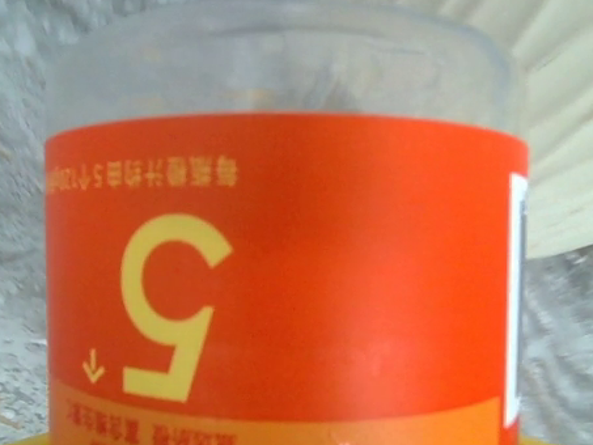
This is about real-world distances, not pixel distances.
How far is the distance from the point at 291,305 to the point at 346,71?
0.93 inches

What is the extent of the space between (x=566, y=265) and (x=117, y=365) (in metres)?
0.26

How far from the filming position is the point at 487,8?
0.422 ft

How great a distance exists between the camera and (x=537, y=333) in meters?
0.24

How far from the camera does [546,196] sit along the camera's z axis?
17.7cm

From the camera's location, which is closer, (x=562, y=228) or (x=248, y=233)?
(x=248, y=233)

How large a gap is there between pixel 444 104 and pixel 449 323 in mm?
22

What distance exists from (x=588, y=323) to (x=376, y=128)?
25.1cm

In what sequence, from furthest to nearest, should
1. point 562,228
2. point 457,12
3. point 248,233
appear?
1. point 562,228
2. point 457,12
3. point 248,233

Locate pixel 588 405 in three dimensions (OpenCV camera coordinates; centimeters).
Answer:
(13.6, 8.5, 23.8)

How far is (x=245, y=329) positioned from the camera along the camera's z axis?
0.05 m

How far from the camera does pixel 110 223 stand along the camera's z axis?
0.05 metres

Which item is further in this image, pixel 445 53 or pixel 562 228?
pixel 562 228

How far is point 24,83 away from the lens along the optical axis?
0.23 metres

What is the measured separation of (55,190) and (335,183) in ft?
0.11

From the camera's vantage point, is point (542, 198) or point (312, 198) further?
point (542, 198)

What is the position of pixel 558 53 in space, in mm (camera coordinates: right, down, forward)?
(61, -40, 125)

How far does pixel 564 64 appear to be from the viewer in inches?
5.00

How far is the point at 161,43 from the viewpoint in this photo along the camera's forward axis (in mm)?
53

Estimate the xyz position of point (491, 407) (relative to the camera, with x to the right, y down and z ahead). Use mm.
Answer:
(21, 20, 55)

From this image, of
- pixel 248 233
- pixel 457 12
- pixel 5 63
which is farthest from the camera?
pixel 5 63

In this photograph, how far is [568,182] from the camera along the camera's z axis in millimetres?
164

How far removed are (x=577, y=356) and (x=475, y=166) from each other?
0.767 ft
